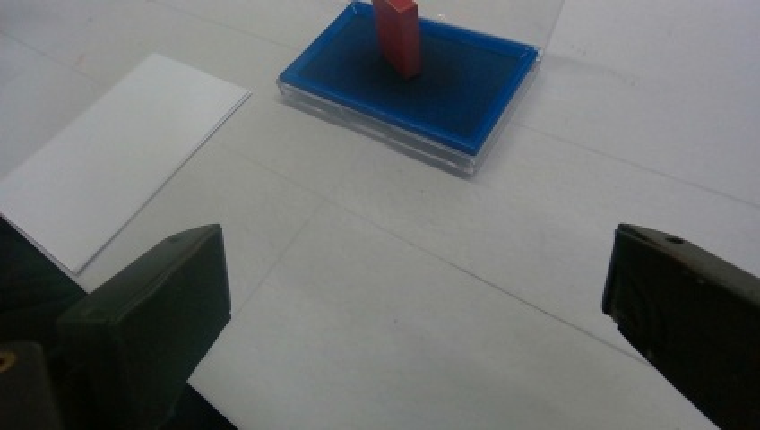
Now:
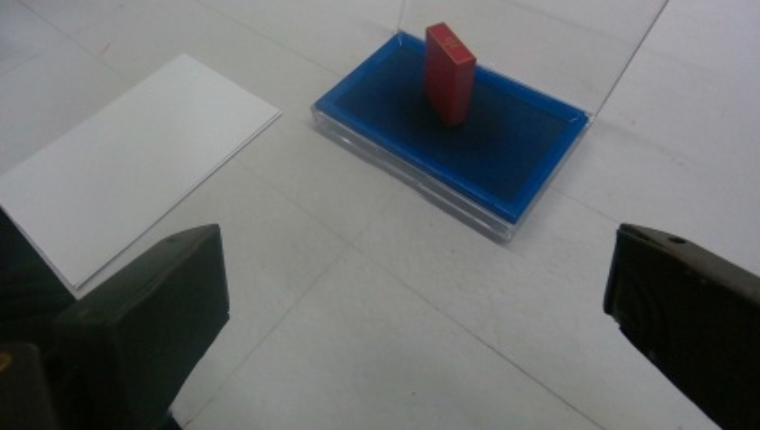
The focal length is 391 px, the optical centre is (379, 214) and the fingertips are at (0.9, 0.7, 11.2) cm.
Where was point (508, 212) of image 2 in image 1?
[468, 146]
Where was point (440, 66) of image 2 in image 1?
[387, 20]
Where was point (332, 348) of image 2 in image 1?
[317, 292]
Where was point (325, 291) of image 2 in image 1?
[305, 243]
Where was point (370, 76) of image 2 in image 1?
[329, 45]
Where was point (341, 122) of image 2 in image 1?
[305, 90]
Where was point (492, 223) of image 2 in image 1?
[456, 160]
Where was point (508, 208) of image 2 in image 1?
[468, 143]
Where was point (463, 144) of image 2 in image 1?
[421, 92]
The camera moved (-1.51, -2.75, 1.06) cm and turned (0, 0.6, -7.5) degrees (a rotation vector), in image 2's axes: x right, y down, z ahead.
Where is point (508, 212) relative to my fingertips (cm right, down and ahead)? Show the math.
In image 1: (468, 146)
Lens distortion: small
Corrected for the turn = (468, 146) rotated by (0, -0.6, 7.5) degrees = (472, 158)
Disparity in y = 158 - 212 = -54 px
Pixels from centre = 158 - 214 = -56 px
Depth = (focal length × move down - pixels from centre × move ahead) / disparity = (391 × (-2.75) - (-56) × 1.06) / (-54) = (-1075.25 - (-59.36)) / (-54) = -1015.89 / (-54) = 18.8 cm
Right of the camera = (x - centre x) × depth / focal length = (508 - 379) × 18.8 / 391 = 6.2 cm
Down from the camera = (y - centre y) × depth / focal length = (212 - 214) × 18.8 / 391 = -0.1 cm
Offset = (right, down, depth) - fingertips = (6.2, -0.1, 18.8) - (0.9, 0.7, 11.2) = (5.3, -0.8, 7.6) cm
Between the fingers? no
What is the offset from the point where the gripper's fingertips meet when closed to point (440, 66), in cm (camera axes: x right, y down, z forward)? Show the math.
In image 1: (387, 20)
Lens distortion: small
Corrected for the turn = (387, 20) rotated by (0, -0.6, 7.5) degrees = (408, 23)
Disparity in y = 23 - 66 = -43 px
Pixels from centre = 23 - 214 = -191 px
Depth = (focal length × move down - pixels from centre × move ahead) / disparity = (391 × (-2.75) - (-191) × 1.06) / (-43) = (-1075.25 - (-202.46)) / (-43) = -872.79 / (-43) = 20.3 cm
Right of the camera = (x - centre x) × depth / focal length = (440 - 379) × 20.3 / 391 = 3.2 cm
Down from the camera = (y - centre y) × depth / focal length = (66 - 214) × 20.3 / 391 = -7.7 cm
Offset = (right, down, depth) - fingertips = (3.2, -7.7, 20.3) - (0.9, 0.7, 11.2) = (2.3, -8.4, 9.1) cm
Between the fingers? no
